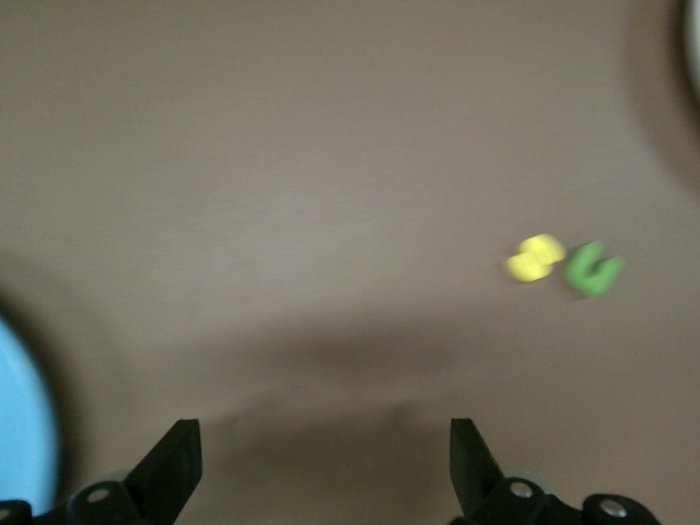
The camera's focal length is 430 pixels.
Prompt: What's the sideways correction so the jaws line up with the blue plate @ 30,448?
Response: Left 14.1 cm.

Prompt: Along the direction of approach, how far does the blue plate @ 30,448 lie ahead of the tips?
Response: 3.1 cm.

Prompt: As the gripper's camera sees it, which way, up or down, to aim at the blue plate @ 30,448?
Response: Down.

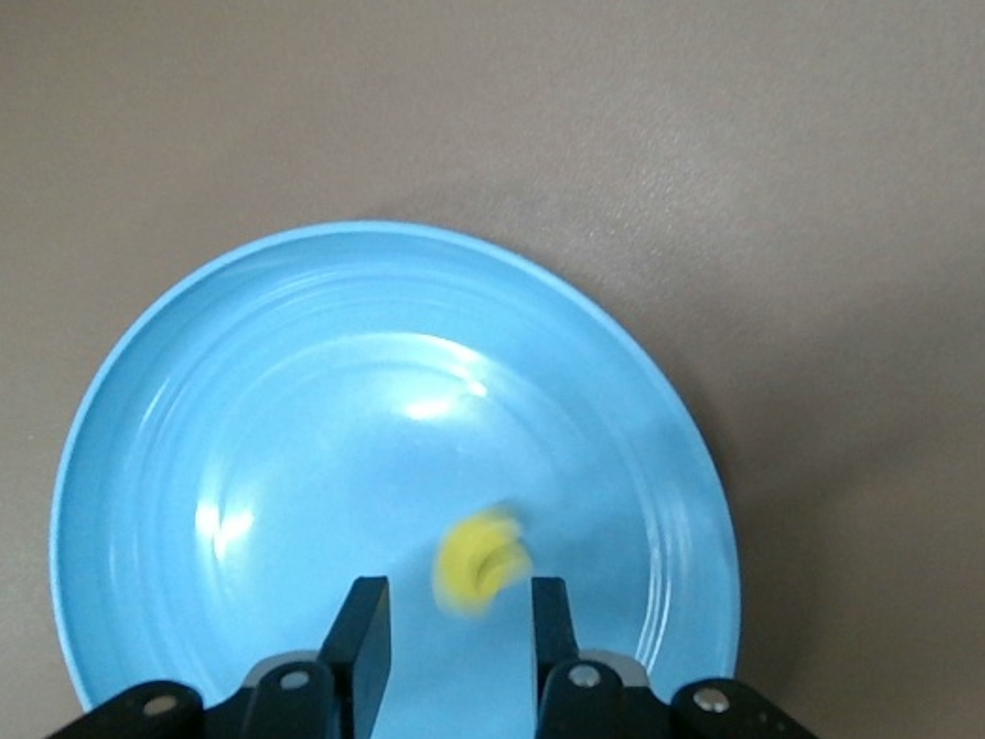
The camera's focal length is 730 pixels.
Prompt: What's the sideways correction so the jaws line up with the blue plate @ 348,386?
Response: Left 3.5 cm.

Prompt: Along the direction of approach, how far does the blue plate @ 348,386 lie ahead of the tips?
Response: 5.6 cm.

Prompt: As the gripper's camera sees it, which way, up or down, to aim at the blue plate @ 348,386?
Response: Up.

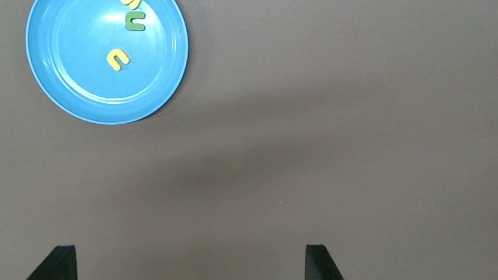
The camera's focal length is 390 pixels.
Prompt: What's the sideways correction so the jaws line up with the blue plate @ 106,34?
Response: Left 12.9 cm.

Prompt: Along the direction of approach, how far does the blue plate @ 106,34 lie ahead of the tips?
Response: 33.4 cm.

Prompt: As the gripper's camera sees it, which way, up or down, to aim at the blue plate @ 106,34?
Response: Up.

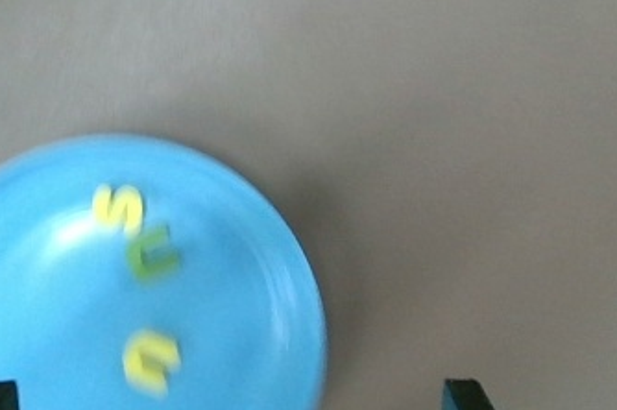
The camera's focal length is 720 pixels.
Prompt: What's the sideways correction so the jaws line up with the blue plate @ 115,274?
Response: Left 7.0 cm.

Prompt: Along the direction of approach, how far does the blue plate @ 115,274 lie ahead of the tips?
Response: 18.5 cm.

